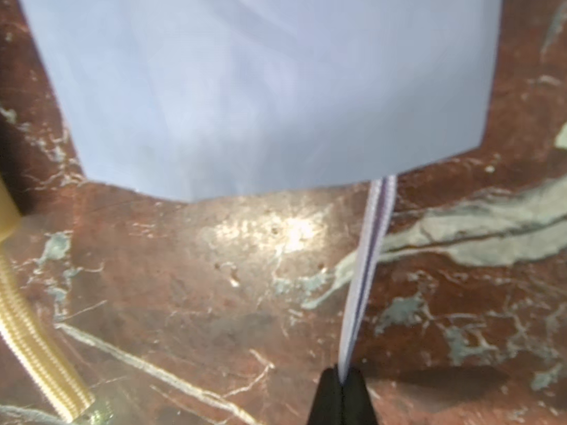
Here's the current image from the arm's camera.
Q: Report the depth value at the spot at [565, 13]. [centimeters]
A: 5.6 centimeters
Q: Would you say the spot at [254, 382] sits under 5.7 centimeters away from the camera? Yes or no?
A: No
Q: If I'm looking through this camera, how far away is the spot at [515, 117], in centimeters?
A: 6.6 centimeters
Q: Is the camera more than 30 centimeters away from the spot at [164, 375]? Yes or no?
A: No
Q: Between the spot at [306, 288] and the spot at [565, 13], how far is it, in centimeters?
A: 8.4 centimeters
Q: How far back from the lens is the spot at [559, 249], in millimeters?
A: 72 millimeters
